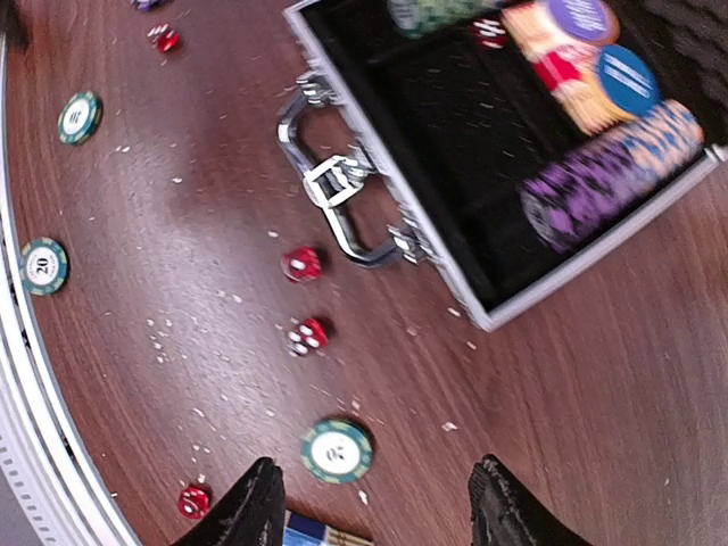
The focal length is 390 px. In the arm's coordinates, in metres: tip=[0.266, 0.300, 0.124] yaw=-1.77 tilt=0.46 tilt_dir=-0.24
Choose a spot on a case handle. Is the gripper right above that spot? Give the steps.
Case handle: at (341, 183)
Going straight down, the gripper lands at: (371, 380)
Error right in the picture: about -0.014 m
Error up in the picture: about 0.103 m
Picture right, in the arm's axes = (cos(yaw), sin(yaw)) = (cos(-1.77), sin(-1.77)) = (-0.198, -0.980)
Picture up, in the arm's axes = (-sin(yaw), cos(yaw)) = (0.980, -0.198)
Move = error right * picture right + error up * picture up = -0.014 * (-0.198, -0.980) + 0.103 * (0.980, -0.198) = (0.104, -0.007) m
New position = tip + move = (0.266, 0.300) + (0.104, -0.007) = (0.370, 0.293) m
Length of the move = sqrt(0.104^2 + (-0.007)^2) = 0.104 m
Lined up (within 0.02 m)? 0.104 >= 0.02, so no
